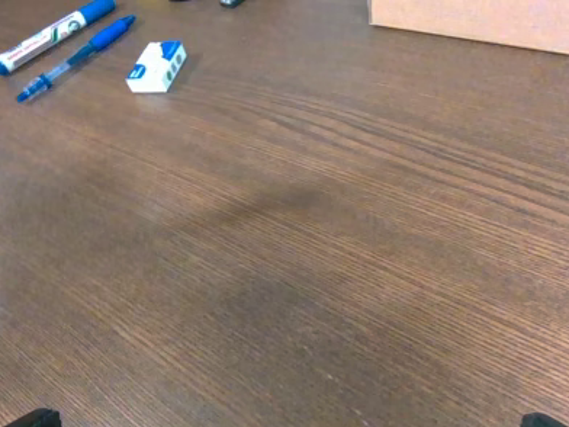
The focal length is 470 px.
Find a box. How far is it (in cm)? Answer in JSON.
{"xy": [156, 70], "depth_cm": 37.8}
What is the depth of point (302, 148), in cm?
31.1
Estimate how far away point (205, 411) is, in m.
0.216
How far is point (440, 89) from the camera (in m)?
0.323
